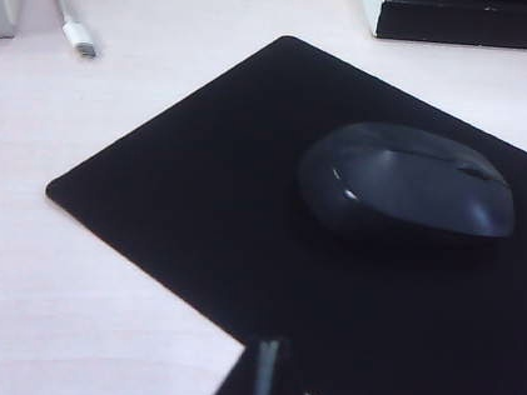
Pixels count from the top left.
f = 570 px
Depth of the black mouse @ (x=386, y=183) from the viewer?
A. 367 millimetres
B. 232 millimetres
B. 232 millimetres
